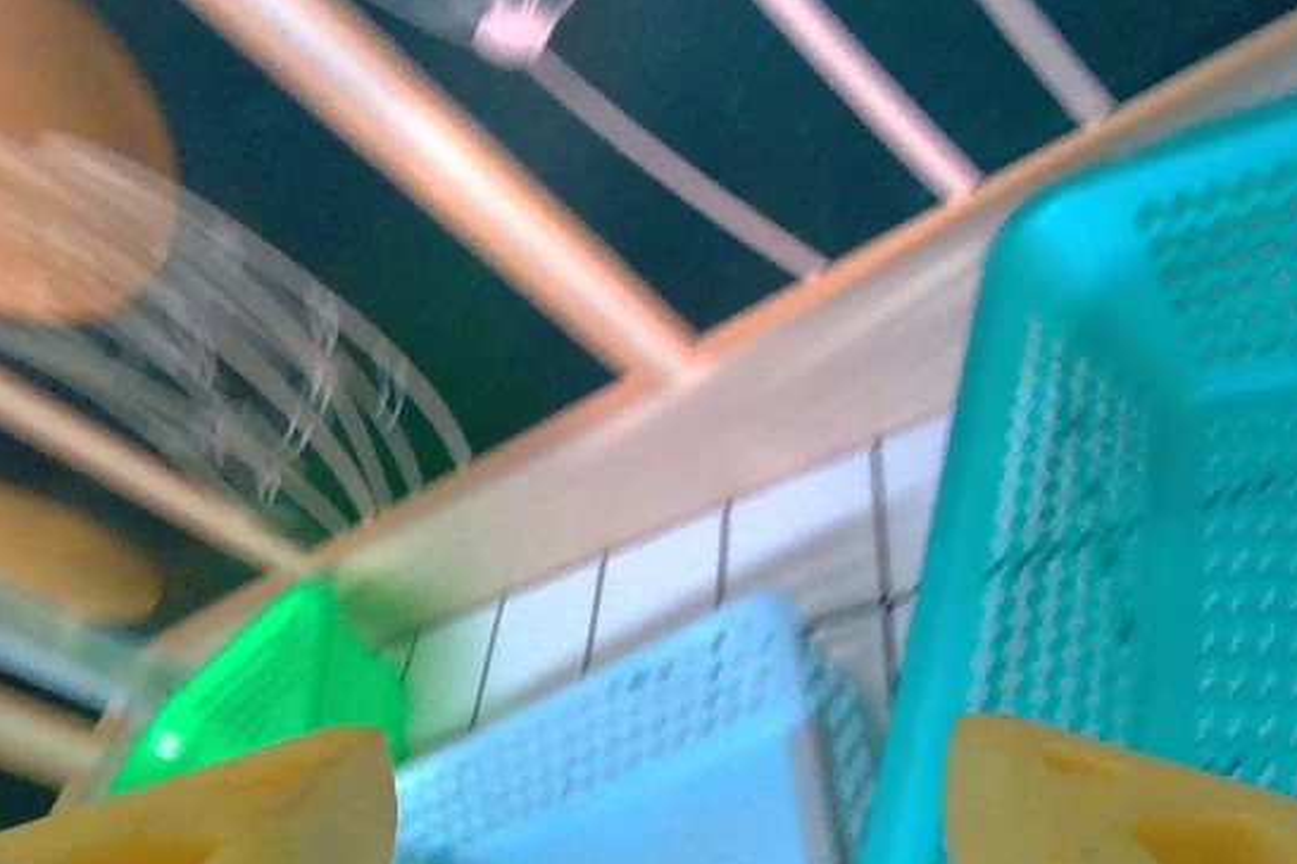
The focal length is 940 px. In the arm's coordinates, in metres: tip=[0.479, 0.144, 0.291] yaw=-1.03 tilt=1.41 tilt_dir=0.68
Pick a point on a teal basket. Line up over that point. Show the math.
Teal basket: pixel (1162, 570)
Going straight down, the gripper lands: below the picture
Error right in the picture ≈ 0.029 m
Error up in the picture ≈ 0.181 m
Picture right, in the arm's axes = (cos(yaw), sin(yaw)) = (cos(-1.03), sin(-1.03)) = (0.515, -0.857)
Picture up, in the arm's axes = (-sin(yaw), cos(yaw)) = (0.857, 0.515)
Move = error right * picture right + error up * picture up = 0.029 * (0.515, -0.857) + 0.181 * (0.857, 0.515) = (0.170, 0.068) m
Target = tip + move = (0.479, 0.144) + (0.170, 0.068) = (0.649, 0.212) m
Distance to move = sqrt(0.170^2 + 0.068^2) = 0.183 m
Already lined up (within 0.02 m)? 0.183 >= 0.02, so no
